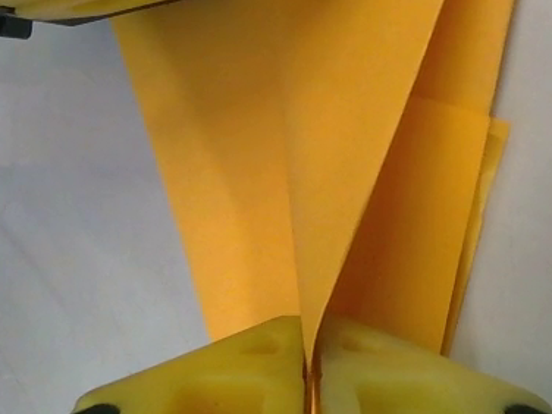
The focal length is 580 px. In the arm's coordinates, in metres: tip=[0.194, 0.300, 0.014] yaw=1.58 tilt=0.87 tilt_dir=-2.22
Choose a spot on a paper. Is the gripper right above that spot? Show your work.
Paper: at (273, 85)
Going straight down, the gripper lands at: (337, 336)
Offset right in the picture ≈ -0.015 m
Offset up in the picture ≈ 0.044 m
Picture right, in the arm's axes = (cos(yaw), sin(yaw)) = (cos(1.58), sin(1.58)) = (-0.009, 1.000)
Picture up, in the arm's axes = (-sin(yaw), cos(yaw)) = (-1.000, -0.009)
Move = offset right * picture right + offset up * picture up = -0.015 * (-0.009, 1.000) + 0.044 * (-1.000, -0.009) = (-0.044, -0.015) m
Target = tip + move = (0.194, 0.300) + (-0.044, -0.015) = (0.150, 0.285) m
Length of the move = sqrt((-0.044)^2 + (-0.015)^2) = 0.046 m
Lined up (within 0.02 m)? 0.046 >= 0.02, so no
